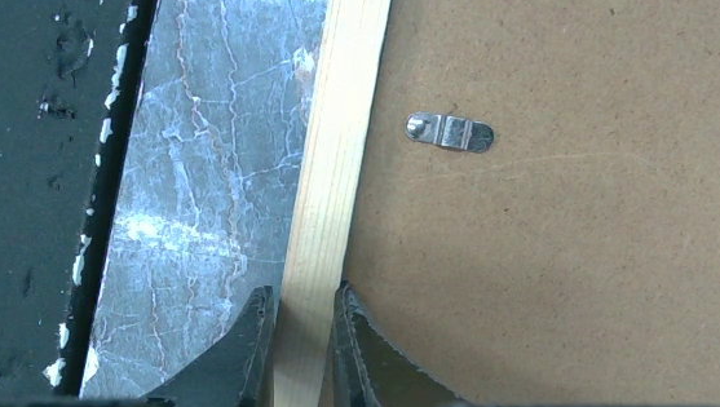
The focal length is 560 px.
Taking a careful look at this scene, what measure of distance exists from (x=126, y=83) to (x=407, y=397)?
4.73 inches

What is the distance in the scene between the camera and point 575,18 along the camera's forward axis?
148mm

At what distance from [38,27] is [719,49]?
0.18 meters

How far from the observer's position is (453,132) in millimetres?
149

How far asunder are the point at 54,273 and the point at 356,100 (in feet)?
0.33

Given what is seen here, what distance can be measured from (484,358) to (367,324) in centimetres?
5.8

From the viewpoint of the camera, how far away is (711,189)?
15.4 centimetres

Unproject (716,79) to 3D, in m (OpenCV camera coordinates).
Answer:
(0.090, -0.031, 0.151)

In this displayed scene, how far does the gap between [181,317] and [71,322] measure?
33 mm

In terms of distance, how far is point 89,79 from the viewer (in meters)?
0.15

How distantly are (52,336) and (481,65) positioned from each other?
14.4 centimetres

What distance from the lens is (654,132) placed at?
0.15 meters

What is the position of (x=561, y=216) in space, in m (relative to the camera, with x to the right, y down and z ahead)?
(0.053, 0.004, 0.153)

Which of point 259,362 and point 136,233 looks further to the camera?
point 136,233

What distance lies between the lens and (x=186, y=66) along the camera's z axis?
0.15 metres

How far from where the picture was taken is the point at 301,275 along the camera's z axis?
0.15 metres

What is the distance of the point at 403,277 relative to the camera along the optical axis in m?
0.15

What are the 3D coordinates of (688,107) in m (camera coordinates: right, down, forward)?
(0.083, -0.024, 0.151)

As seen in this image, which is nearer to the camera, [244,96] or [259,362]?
[259,362]

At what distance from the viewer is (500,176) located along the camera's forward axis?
0.15 m

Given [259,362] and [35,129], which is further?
[35,129]
